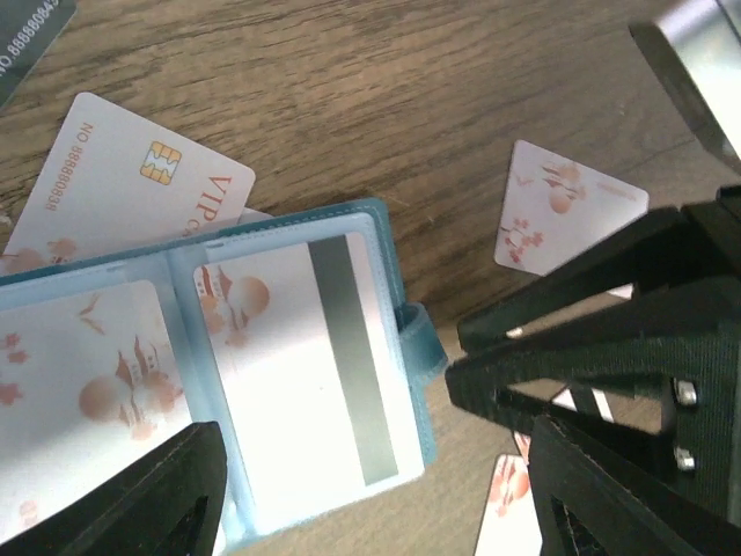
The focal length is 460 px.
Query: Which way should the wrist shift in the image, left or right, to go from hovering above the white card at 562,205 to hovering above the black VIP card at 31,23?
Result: left
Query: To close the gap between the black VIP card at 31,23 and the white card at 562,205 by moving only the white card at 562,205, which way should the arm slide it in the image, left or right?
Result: left
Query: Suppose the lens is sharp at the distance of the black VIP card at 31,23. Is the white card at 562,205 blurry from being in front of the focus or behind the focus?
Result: behind the focus
